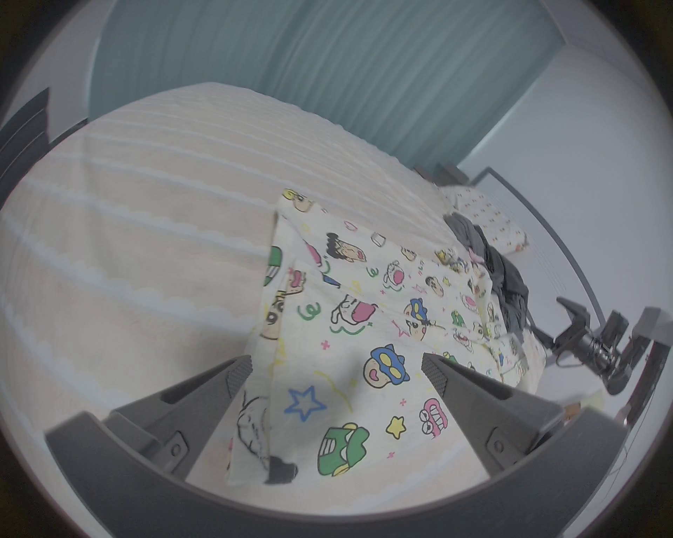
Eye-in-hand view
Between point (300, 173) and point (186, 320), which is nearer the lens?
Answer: point (186, 320)
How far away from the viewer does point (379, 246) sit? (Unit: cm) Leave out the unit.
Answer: 27.6
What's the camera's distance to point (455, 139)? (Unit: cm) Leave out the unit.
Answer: 123.8
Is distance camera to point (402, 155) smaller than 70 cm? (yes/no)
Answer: no
